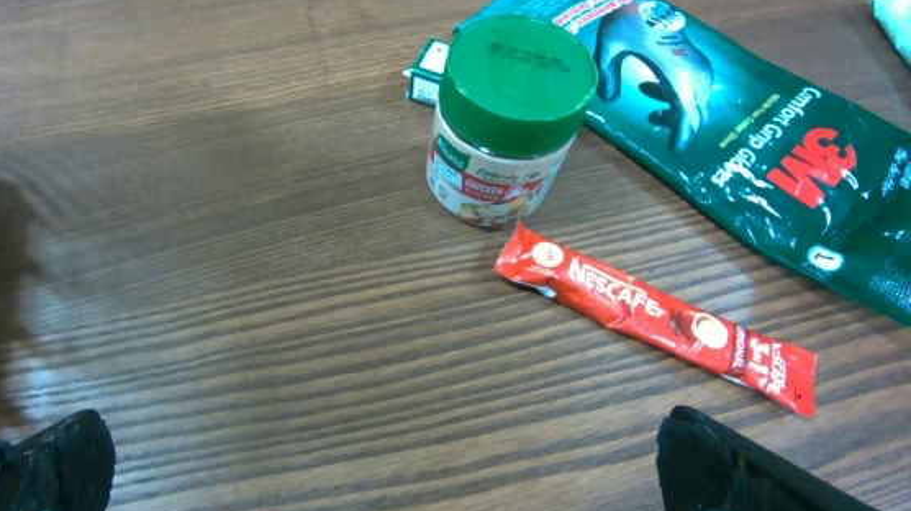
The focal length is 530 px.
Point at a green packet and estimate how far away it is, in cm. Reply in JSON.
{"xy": [770, 151], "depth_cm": 29.8}
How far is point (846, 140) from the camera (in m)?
0.303
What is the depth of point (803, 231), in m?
0.277
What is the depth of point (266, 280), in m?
0.268
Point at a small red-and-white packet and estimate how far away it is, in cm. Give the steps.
Location: (767, 364)
Endpoints: (504, 247), (812, 385)
Size in the image = √((812 - 504)² + (385 - 247)²) = 338 px
Physical size ≈ 15.3 cm
Distance from the camera = focal length · physical size / size in the image = 530 · 15.3 / 338 = 24.0 cm
